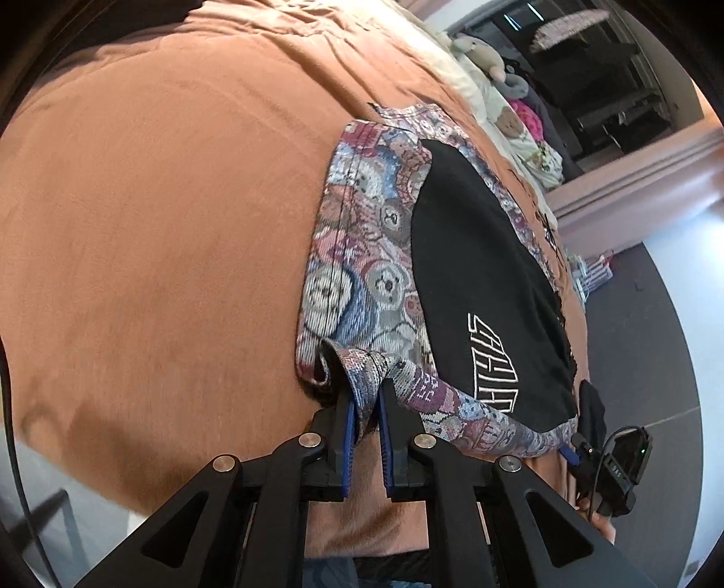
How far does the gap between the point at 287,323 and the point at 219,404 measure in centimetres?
4.5

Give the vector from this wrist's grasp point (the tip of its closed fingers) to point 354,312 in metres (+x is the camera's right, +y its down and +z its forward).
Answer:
(-0.004, -0.035, 0.006)

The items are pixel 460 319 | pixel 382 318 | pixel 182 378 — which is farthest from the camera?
pixel 460 319

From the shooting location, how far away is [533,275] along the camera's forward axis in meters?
0.380

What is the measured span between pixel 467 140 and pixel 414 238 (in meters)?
0.367

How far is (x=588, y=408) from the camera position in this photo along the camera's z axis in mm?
505

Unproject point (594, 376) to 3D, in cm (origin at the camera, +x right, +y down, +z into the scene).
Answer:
(143.2, 39.2, 125.9)

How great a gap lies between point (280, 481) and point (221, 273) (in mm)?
81

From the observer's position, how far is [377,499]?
11.4 cm

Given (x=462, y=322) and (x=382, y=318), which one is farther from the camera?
(x=462, y=322)

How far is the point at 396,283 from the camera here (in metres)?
0.164

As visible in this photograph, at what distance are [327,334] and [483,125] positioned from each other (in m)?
1.086

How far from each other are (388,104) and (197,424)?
1.323ft

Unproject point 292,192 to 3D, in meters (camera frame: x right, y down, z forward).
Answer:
(-0.040, -0.067, 0.141)

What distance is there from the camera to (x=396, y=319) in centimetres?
15.3

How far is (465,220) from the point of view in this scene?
0.275m

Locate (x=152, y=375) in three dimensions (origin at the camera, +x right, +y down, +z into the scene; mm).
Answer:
(-72, 21, 73)

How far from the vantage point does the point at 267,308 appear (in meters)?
0.112

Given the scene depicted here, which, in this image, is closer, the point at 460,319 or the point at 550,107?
the point at 460,319

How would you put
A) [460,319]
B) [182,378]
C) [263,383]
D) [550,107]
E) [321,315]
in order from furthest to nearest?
1. [550,107]
2. [460,319]
3. [321,315]
4. [263,383]
5. [182,378]

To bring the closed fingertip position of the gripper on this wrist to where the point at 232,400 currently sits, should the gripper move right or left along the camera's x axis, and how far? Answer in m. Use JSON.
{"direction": "left", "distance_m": 0.048}

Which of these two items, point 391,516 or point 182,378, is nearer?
point 182,378

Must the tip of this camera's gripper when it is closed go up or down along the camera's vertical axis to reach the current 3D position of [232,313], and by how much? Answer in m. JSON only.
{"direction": "up", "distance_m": 0.035}

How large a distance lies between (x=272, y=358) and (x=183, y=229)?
0.218 feet

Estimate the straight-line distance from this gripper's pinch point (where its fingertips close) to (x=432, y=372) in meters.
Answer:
0.050

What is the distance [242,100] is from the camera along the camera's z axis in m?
0.137

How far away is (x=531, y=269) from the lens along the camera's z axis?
15.22 inches
